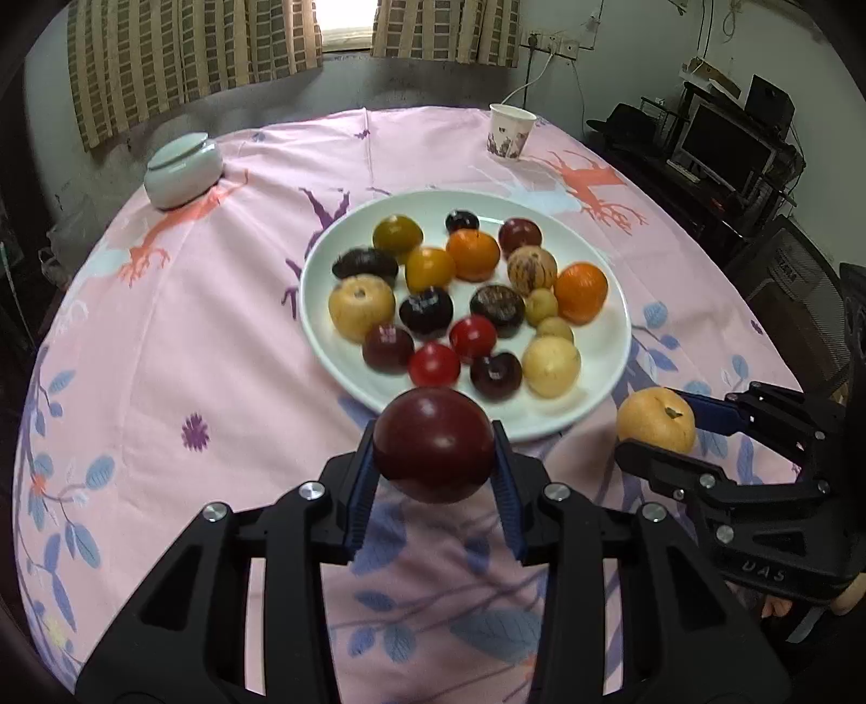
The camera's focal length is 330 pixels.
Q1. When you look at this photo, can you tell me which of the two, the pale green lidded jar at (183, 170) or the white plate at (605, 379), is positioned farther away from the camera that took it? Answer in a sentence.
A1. Comparing the pale green lidded jar at (183, 170) with the white plate at (605, 379), the object at greater depth is the pale green lidded jar.

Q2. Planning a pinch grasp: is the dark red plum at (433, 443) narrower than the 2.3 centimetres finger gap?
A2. nope

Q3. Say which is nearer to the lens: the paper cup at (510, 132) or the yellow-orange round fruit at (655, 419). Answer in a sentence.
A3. Measured from the camera, the closer of the paper cup at (510, 132) and the yellow-orange round fruit at (655, 419) is the yellow-orange round fruit.

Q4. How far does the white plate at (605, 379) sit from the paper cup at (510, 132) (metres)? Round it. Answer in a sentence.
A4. A straight line from the paper cup at (510, 132) to the white plate at (605, 379) would be 0.39 metres long.

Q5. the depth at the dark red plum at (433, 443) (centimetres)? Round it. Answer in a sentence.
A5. Along the camera's viewing axis, the dark red plum at (433, 443) is 9 centimetres out.

